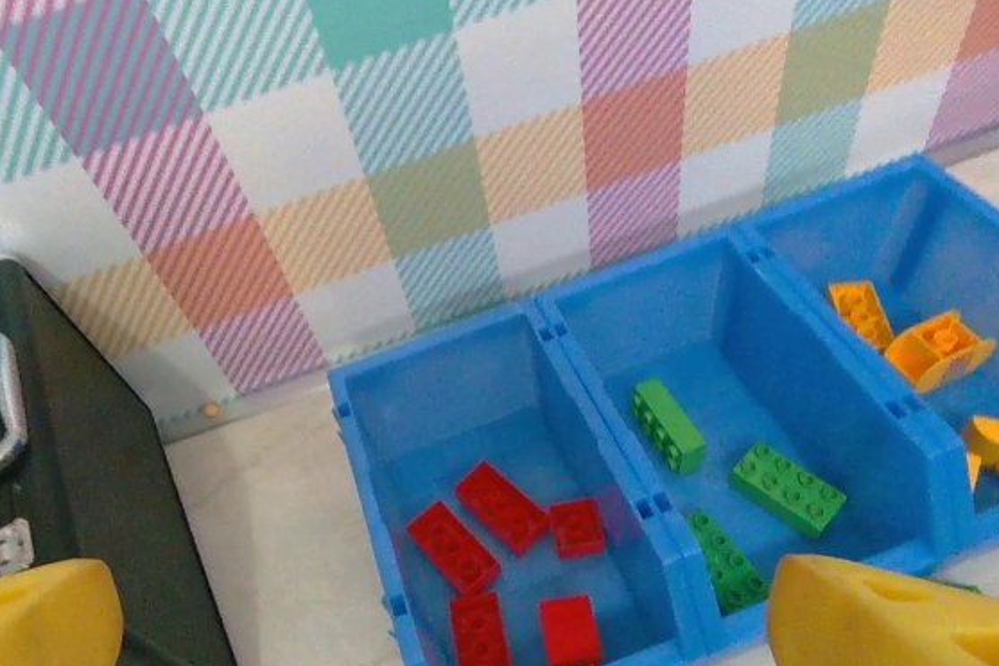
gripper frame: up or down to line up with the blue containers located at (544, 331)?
Move the gripper down.
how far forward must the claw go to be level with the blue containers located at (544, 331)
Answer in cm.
About 35.8 cm along the axis.
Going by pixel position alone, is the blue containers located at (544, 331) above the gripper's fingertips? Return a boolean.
True.
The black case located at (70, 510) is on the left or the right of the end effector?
Looks like left.
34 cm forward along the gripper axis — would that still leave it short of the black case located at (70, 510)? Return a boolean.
False
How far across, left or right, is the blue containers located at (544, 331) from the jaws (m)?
From here, 0.074 m to the right.
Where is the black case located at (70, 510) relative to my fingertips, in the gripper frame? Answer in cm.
It's 17.5 cm to the left, 15.3 cm down and 19.7 cm forward.
